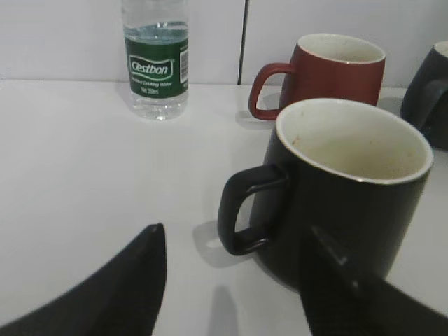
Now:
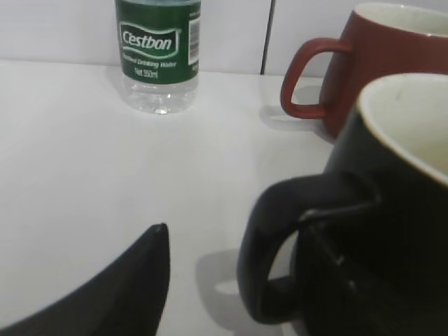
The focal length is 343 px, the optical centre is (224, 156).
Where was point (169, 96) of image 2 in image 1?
[166, 106]
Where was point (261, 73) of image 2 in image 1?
[238, 84]
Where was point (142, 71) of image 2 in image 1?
[146, 89]
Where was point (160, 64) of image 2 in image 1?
[160, 84]
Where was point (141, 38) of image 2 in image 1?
[145, 67]
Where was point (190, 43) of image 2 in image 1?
[181, 68]
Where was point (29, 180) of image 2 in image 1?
[74, 170]
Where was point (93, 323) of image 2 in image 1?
on the gripper
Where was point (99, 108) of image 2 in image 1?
[114, 117]
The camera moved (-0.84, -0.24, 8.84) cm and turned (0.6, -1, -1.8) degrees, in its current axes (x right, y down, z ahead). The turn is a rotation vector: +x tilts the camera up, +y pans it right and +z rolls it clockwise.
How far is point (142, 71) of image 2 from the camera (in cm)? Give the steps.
Match in image 1: (146, 89)
Lens distortion: small
Corrected for the turn = (146, 89) rotated by (-0.6, 1, 1.8) degrees = (154, 91)
Disparity in y = 91 - 71 = 20 px
Pixels from centre = 91 - 156 = -65 px
Depth = (focal length · move down - pixels from centre · move ahead) / disparity = (343 · (-0.24) - (-65) · 8.84) / 20 = (-82.32 - (-574.6)) / 20 = 492.28 / 20 = 24.6 cm
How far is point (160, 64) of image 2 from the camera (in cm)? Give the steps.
Match in image 1: (160, 84)
Lens distortion: small
Corrected for the turn = (160, 84) rotated by (-0.6, 1, 1.8) degrees = (169, 86)
Disparity in y = 86 - 64 = 22 px
Pixels from centre = 86 - 156 = -70 px
Depth = (focal length · move down - pixels from centre · move ahead) / disparity = (343 · (-0.24) - (-70) · 8.84) / 22 = (-82.32 - (-618.8)) / 22 = 536.48 / 22 = 24.4 cm
